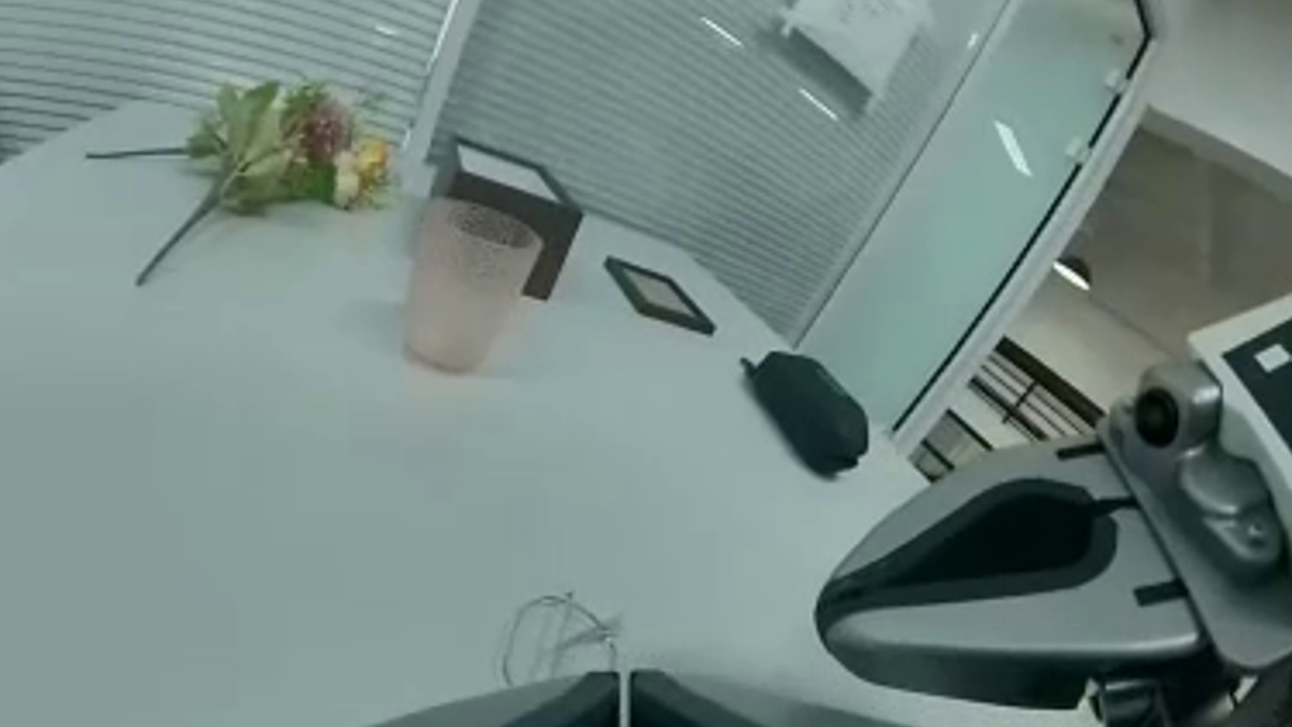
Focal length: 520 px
Q: From this vantage point, how far off is the pink cup?
A. 57 cm B. 20 cm C. 28 cm D. 40 cm
A: C
Q: I need the width of the pink cup.
A. 6 cm B. 12 cm
A: A
Q: At what distance from the camera does the brown box appear?
A. 21 cm B. 41 cm
A: B
